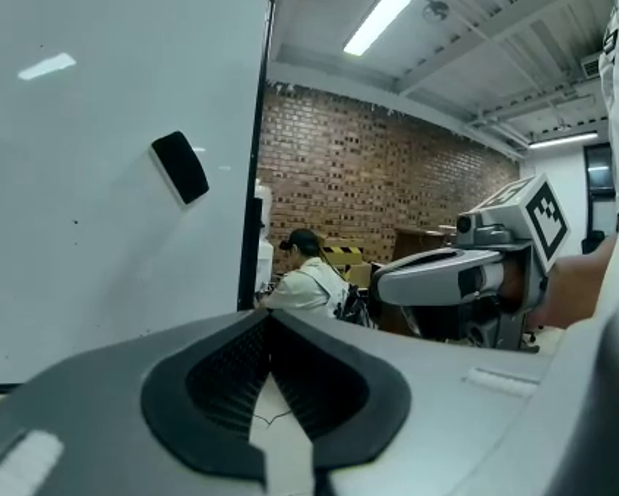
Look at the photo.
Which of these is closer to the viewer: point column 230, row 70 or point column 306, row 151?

point column 230, row 70

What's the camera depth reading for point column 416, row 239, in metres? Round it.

1.6 m

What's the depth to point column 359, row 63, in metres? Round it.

2.3 m

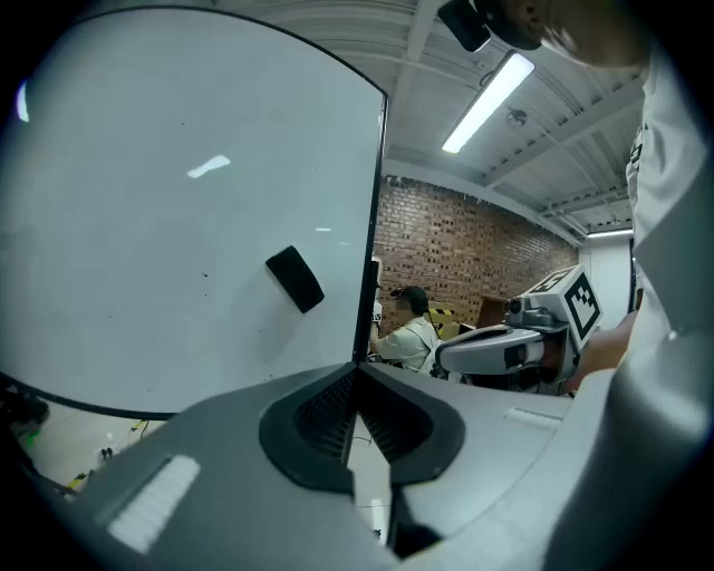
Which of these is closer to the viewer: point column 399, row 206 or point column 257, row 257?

point column 257, row 257

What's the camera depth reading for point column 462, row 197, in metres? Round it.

2.3 m

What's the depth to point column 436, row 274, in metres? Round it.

2.3 m

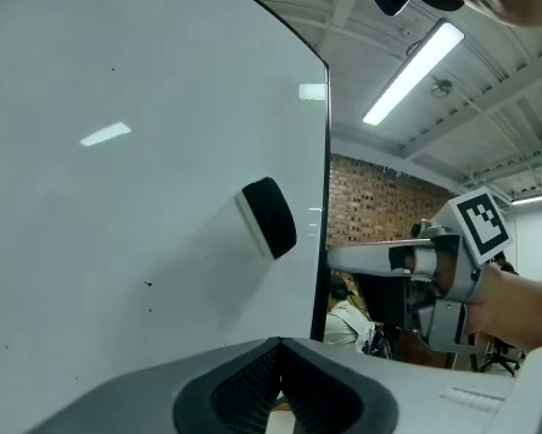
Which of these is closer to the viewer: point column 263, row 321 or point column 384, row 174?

point column 263, row 321

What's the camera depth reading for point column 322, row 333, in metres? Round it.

0.3 m

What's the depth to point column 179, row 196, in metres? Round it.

0.2 m

